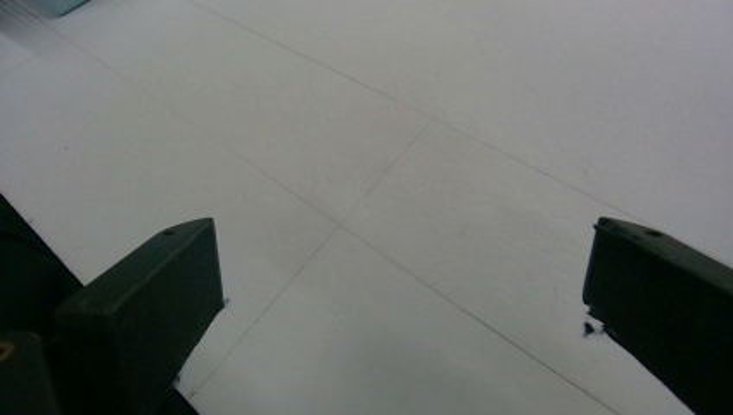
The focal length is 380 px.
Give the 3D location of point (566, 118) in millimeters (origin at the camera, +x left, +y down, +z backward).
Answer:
(-123, -54, -229)

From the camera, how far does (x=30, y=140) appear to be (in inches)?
10.11

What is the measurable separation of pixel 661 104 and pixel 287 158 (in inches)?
9.13

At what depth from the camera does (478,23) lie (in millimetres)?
280

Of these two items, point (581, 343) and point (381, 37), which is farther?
point (381, 37)

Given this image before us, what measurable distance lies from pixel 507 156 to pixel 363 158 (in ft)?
0.28

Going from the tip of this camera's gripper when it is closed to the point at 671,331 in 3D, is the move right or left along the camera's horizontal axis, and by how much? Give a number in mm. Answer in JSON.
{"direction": "right", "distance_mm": 50}

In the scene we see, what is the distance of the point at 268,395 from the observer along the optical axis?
167mm

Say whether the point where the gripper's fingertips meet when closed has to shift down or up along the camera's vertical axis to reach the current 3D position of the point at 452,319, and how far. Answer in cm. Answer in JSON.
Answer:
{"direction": "down", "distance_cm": 4.6}

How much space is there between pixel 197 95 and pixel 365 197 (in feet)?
0.49

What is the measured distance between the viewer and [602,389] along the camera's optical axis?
15.6 cm

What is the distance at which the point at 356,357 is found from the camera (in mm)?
172

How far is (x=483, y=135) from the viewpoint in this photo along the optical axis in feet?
0.75

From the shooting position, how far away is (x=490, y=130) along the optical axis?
23.0cm

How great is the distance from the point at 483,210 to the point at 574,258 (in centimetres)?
5.0

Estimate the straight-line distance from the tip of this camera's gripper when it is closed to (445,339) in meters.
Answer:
0.09

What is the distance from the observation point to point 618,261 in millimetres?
83

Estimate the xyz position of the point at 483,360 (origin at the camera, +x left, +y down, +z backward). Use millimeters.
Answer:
(-52, 68, -166)

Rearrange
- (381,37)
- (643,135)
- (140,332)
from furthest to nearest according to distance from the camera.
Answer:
(381,37) > (643,135) > (140,332)

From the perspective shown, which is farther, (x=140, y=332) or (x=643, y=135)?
(x=643, y=135)

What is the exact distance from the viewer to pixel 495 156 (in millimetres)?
220

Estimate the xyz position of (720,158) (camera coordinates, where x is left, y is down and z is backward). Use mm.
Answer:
(-196, -27, -207)

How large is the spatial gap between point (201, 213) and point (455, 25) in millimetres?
225

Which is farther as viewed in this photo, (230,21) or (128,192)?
(230,21)

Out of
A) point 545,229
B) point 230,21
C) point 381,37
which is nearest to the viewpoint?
point 545,229

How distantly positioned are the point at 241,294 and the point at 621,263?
16.5cm

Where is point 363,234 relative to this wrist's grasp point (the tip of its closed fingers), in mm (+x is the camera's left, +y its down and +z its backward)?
(10, 8, -90)
